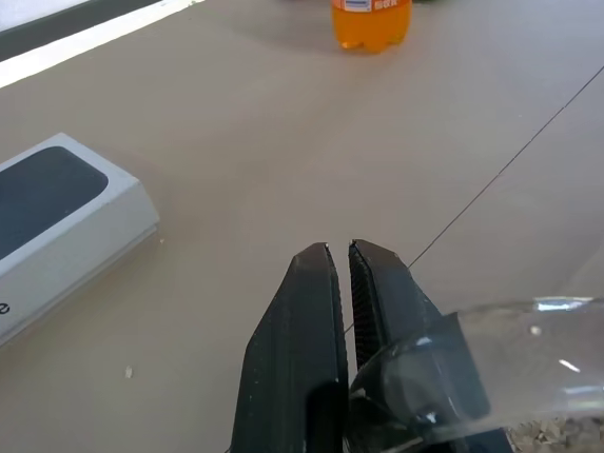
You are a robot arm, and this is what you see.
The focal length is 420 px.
> Give the depth of the spot at pixel x=458, y=92 relative to the camera. Use centimetres.
26.6
> Give the depth of the spot at pixel x=597, y=428 relative to the camera. Use centimetres.
11.3
> Give the depth of the spot at pixel x=73, y=160 relative to the camera. Use centimetres.
21.3
> Give the depth of the spot at pixel x=368, y=194 relative to the camera. Use centimetres.
21.0
> Give the depth of the spot at pixel x=277, y=303 relative to the camera. Use centimetres.
7.3
> Give the depth of the spot at pixel x=552, y=405 relative to the camera. Use centimetres.
6.4
> Tell me how far into the scene the spot at pixel x=121, y=141 sits, measured from the camera. Use centimetres.
27.3
> Give an estimate of the distance between the spot at pixel x=121, y=141 and the spot at pixel x=552, y=405. Use centimetres.
27.5
